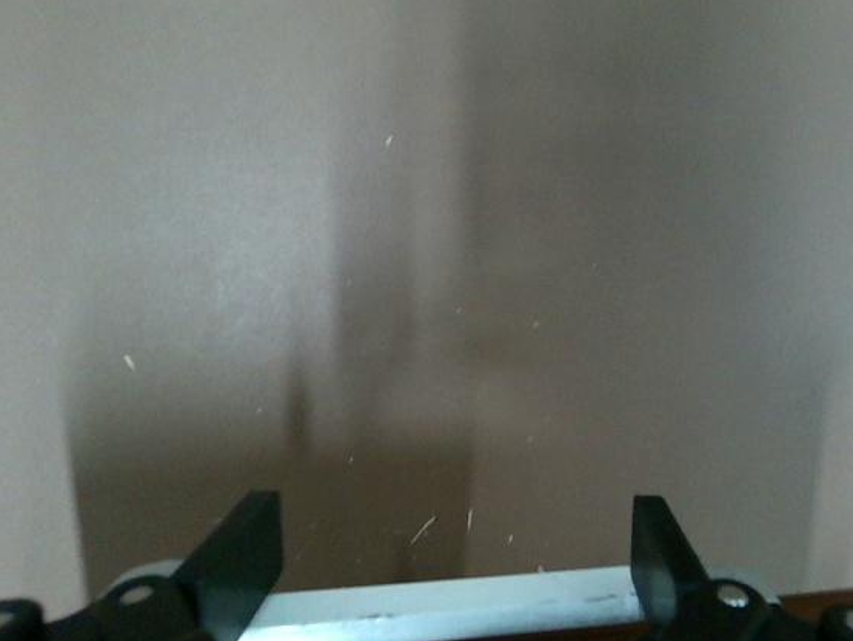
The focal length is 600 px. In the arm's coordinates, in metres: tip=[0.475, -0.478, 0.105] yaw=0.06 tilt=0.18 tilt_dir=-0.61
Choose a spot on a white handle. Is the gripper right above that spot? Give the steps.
White handle: at (458, 609)
Going straight down, the gripper lands at: (436, 383)
Offset right in the image ≈ -0.002 m
Offset up in the image ≈ -0.006 m
Image right, in the arm's axes = (cos(yaw), sin(yaw)) = (cos(0.06), sin(0.06)) = (0.998, 0.060)
Image up, in the arm's axes = (-sin(yaw), cos(yaw)) = (-0.060, 0.998)
Move = offset right × image right + offset up × image up = -0.002 × (0.998, 0.060) + (-0.006) × (-0.060, 0.998) = (-0.002, -0.006) m
Target = tip + move = (0.475, -0.478) + (-0.002, -0.006) = (0.473, -0.484) m
Length of the move = √((-0.002)² + (-0.006)²) = 0.006 m
Lined up (within 0.02 m)? 0.006 < 0.02, so yes
